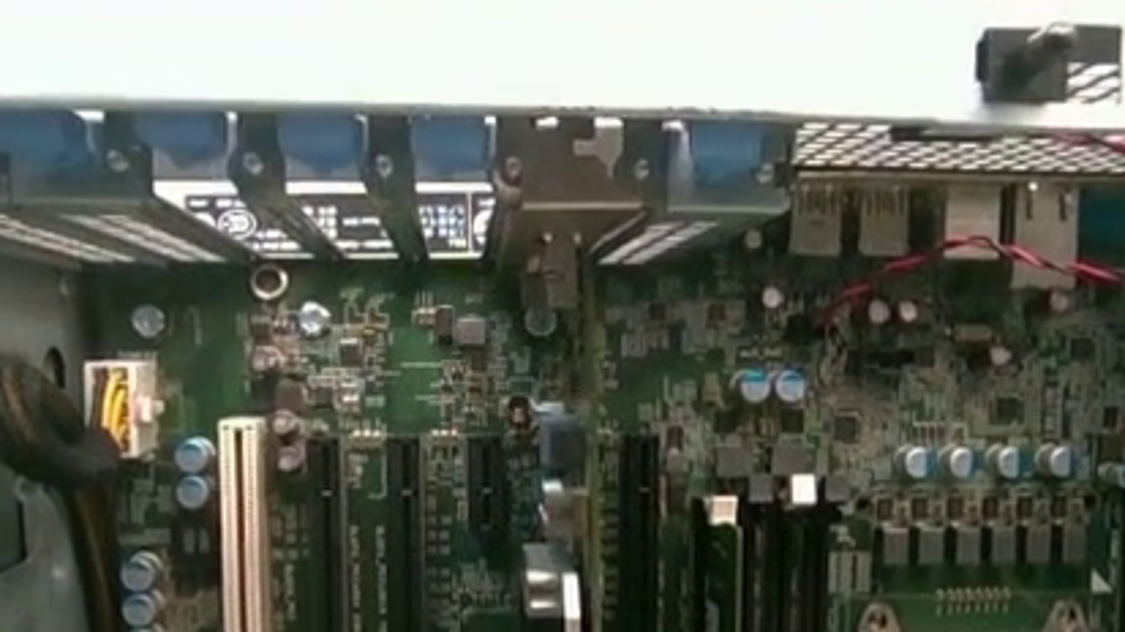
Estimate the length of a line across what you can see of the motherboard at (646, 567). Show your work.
Physical size ≈ 27.2 cm
Endpoints: (120, 566), (1120, 569)
Size in pixels = √((1120 - 120)² + (569 - 566)²) = 1000 px
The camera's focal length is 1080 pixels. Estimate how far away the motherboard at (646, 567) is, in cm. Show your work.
Distance from the camera = focal length × physical size / size in pixels = 1080 × 27.2 / 1000 = 29.4 cm
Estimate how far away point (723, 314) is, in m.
0.286
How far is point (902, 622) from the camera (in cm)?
29.8
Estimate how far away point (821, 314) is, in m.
0.278
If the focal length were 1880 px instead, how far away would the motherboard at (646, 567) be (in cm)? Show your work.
Distance from the camera = focal length × physical size / size in pixels = 1880 × 27.2 / 1000 = 51.1 cm
